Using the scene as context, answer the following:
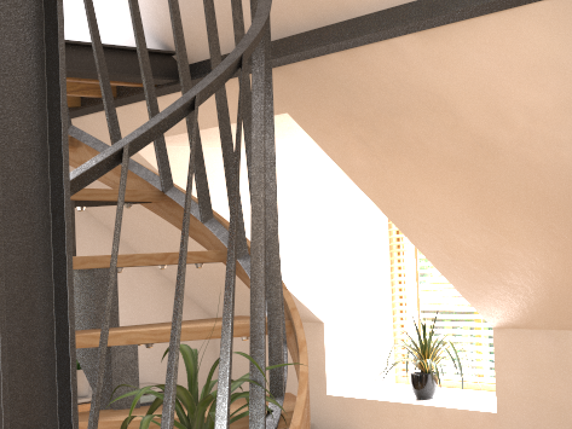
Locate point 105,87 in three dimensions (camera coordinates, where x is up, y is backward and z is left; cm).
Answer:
(47, -410, 66)

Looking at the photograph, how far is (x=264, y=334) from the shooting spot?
2806mm

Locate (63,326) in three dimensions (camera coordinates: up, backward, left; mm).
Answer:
(-203, -2002, 399)

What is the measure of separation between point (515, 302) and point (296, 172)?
77.4 inches

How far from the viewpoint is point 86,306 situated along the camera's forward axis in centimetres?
348

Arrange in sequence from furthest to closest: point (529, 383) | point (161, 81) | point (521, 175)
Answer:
1. point (529, 383)
2. point (161, 81)
3. point (521, 175)

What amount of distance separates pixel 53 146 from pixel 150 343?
4.58ft

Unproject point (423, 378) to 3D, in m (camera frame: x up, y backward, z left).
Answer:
(-0.99, -6.38, -0.82)

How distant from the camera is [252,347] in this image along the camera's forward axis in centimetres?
281

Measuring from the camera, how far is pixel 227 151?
3.68 m

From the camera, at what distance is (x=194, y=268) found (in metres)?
7.27

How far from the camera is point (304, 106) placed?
4873 millimetres

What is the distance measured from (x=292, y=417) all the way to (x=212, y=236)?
1092 mm

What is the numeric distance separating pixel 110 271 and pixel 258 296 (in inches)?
23.2

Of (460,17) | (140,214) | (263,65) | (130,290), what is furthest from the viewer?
(130,290)

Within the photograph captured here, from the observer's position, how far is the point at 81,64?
4.82 meters

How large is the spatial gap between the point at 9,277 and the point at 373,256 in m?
5.34

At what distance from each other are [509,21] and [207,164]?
9.99 feet

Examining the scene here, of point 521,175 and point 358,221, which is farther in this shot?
point 358,221

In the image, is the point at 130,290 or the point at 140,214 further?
the point at 130,290

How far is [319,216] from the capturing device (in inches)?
274

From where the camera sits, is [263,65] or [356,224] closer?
[263,65]

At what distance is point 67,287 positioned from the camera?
1989 millimetres
